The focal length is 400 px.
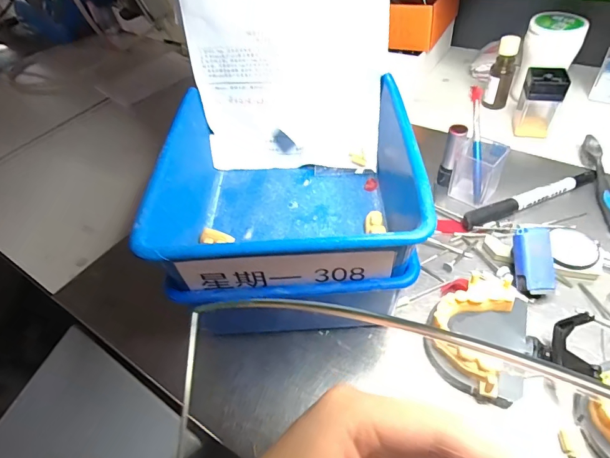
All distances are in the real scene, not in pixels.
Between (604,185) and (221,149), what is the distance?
0.333m

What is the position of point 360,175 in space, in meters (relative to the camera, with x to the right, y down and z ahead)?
(0.045, -0.043, 0.316)

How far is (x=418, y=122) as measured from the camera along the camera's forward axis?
1.545 ft

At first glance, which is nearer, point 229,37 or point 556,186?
point 229,37

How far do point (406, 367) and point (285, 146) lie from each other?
0.650 ft

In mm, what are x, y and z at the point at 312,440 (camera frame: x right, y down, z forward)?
(3, 91, 170)

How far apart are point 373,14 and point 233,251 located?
219 mm

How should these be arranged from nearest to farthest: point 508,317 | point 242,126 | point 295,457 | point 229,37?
point 295,457 < point 508,317 < point 229,37 < point 242,126

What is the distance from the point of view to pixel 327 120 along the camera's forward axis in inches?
12.90

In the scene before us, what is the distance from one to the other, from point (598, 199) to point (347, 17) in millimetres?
261

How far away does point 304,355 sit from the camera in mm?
271

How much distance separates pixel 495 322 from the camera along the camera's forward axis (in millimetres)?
262

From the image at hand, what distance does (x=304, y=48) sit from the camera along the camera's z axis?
307mm

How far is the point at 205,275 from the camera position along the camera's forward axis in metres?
0.220

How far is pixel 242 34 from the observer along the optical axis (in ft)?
0.981

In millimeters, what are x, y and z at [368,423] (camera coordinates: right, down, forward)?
(27, 82, 166)

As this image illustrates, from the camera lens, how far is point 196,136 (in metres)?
0.308

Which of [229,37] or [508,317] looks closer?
[508,317]

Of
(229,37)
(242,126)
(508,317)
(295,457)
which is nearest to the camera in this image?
(295,457)

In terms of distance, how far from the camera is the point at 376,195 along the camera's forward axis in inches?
12.11

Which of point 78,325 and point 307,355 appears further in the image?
point 78,325

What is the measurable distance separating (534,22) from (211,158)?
367 mm

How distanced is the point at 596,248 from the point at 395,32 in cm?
32.1
